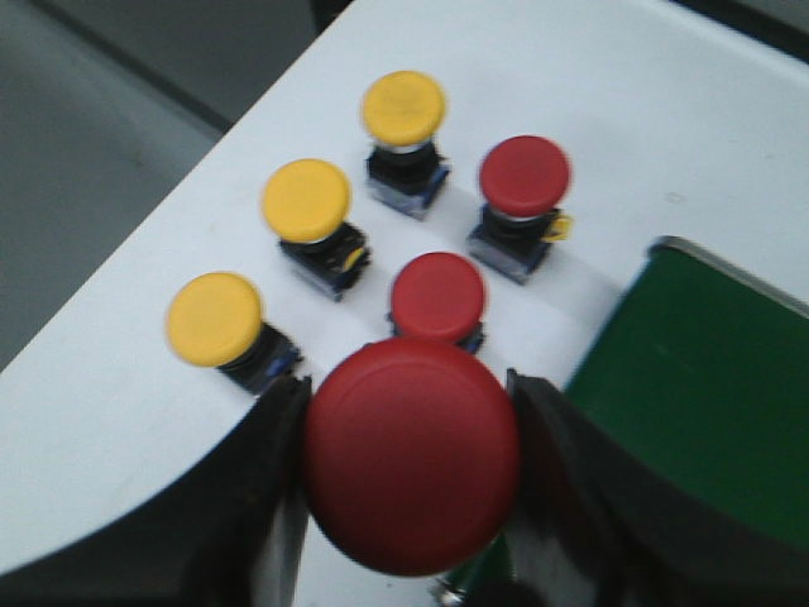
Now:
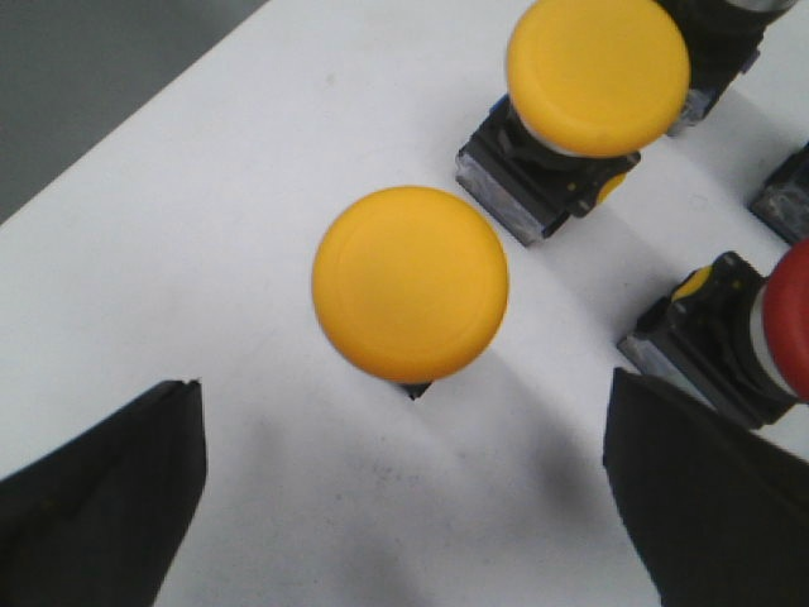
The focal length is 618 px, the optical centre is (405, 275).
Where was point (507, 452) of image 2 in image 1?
hidden
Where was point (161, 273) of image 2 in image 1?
[120, 359]
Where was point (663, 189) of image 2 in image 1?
[419, 253]
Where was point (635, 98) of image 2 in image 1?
[321, 212]
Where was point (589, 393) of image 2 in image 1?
hidden
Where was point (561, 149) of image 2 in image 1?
[298, 243]
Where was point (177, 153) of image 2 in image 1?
[125, 287]
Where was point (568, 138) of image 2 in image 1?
[292, 237]
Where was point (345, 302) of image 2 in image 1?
[186, 334]
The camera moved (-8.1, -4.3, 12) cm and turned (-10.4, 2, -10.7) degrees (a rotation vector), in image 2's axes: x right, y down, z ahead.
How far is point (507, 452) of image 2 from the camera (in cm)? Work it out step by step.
In image 1: hidden, so can't triangulate
Depth by eye ~ 18.5 cm
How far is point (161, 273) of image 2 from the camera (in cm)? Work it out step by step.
In image 1: (120, 359)
Lens distortion: small
With the camera's turn undone = (120, 359) rotated by (10.4, -2, 10.7) degrees = (93, 190)
Parallax in y = 190 - 273 = -83 px
Pixels from centre = 190 - 275 = -85 px
Depth = (focal length * move down - pixels from centre * move ahead) / parallax = (618 * (-4.3) - (-85) * 12) / (-83) = (-2657.4 - (-1020)) / (-83) = -1637.4 / (-83) = 19.7 cm
